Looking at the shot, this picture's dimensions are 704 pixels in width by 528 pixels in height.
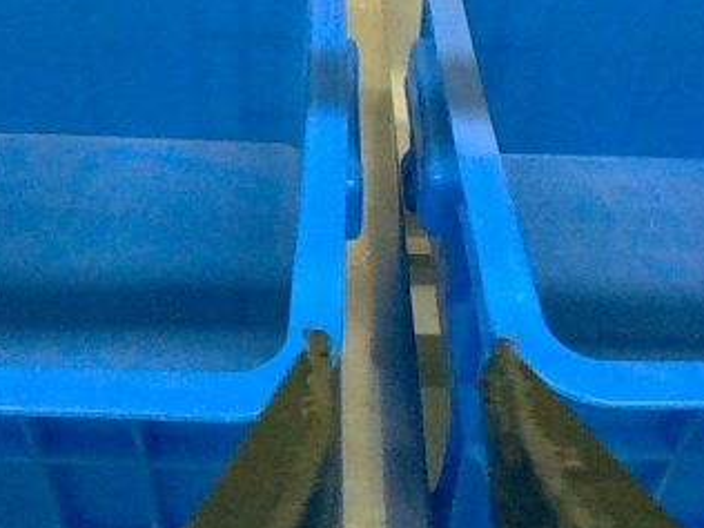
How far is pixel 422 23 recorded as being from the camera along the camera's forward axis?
1.371 feet

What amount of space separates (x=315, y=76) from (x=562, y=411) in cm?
26.8

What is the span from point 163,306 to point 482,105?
21.8 centimetres

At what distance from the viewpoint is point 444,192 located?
0.326 metres

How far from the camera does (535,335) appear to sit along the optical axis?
0.808 feet

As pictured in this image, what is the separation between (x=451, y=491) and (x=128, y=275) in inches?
8.68

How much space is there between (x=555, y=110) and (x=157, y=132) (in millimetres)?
248

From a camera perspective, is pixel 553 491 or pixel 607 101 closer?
pixel 553 491

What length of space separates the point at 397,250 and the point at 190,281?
113mm

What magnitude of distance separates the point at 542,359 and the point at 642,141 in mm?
364

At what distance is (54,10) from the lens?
1.608 feet

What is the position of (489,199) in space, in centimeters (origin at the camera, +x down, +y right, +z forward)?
(-2.1, 4.4, 29.1)

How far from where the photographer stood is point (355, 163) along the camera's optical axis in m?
0.330

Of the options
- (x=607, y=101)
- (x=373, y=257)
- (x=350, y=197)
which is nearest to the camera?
(x=350, y=197)

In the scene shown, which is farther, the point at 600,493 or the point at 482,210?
the point at 482,210

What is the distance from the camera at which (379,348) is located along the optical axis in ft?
1.427

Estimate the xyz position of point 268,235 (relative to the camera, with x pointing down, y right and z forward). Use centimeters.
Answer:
(-1.7, -4.8, 50.8)

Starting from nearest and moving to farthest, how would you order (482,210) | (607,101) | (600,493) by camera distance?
(600,493) < (482,210) < (607,101)

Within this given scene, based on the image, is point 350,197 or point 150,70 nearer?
point 350,197

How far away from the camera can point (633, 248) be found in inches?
20.39

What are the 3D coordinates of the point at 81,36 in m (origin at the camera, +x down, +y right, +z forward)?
(-0.132, -0.157, 0.503)

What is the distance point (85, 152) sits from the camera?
548mm

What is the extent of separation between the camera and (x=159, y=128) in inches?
21.75
